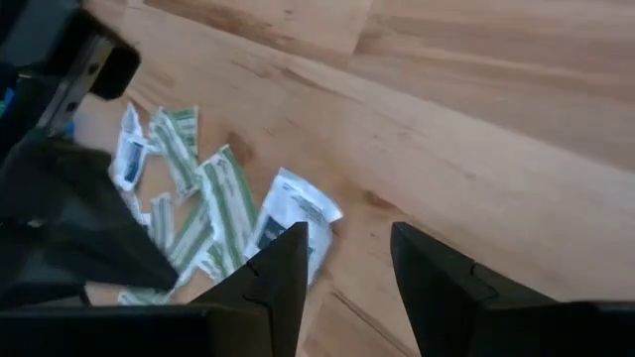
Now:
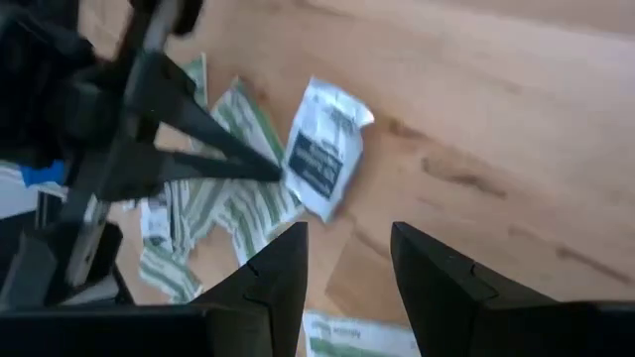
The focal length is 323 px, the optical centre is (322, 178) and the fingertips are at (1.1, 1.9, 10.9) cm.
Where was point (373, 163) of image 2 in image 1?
[351, 228]
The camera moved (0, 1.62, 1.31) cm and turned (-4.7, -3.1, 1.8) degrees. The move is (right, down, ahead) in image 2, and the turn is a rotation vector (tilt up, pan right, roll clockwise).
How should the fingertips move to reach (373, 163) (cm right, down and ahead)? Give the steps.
Match in image 1: (351, 228)
Lens distortion: small
With the camera's turn undone = (351, 228) rotated by (4.7, 3.1, -1.8) degrees = (370, 200)
Parallax in y = 200 - 163 = 37 px
Pixels from centre = 200 - 178 = 22 px
Depth = (focal length · move down - pixels from centre · move ahead) / parallax = (323 · 1.62 - 22 · 1.31) / 37 = (523.26 - 28.82) / 37 = 494.44 / 37 = 13.4 cm
Right of the camera = (x - centre x) · depth / focal length = (373 - 322) · 13.4 / 323 = 2.1 cm
Down from the camera = (y - centre y) · depth / focal length = (163 - 178) · 13.4 / 323 = -0.6 cm
Offset = (right, down, depth) - fingertips = (2.1, -0.6, 13.4) - (1.1, 1.9, 10.9) = (1.0, -2.5, 2.5) cm
If I closed now, would that point be between the fingertips? no
